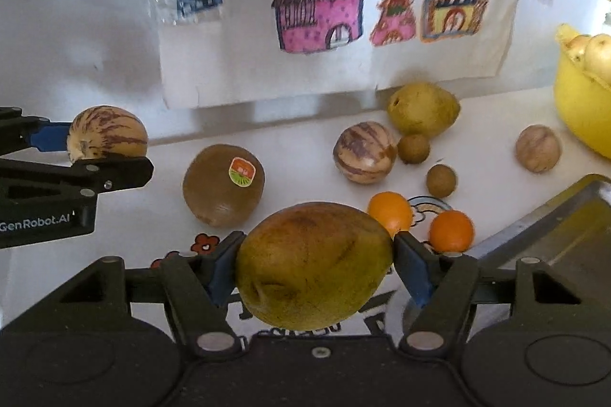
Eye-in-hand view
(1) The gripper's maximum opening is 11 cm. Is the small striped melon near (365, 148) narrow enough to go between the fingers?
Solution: yes
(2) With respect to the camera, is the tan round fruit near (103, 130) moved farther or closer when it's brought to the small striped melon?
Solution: farther
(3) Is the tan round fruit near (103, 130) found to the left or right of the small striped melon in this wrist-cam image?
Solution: left
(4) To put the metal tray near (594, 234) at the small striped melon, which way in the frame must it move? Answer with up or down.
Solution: up
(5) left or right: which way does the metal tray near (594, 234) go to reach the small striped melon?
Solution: left
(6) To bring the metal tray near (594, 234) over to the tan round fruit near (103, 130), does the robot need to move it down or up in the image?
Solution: up
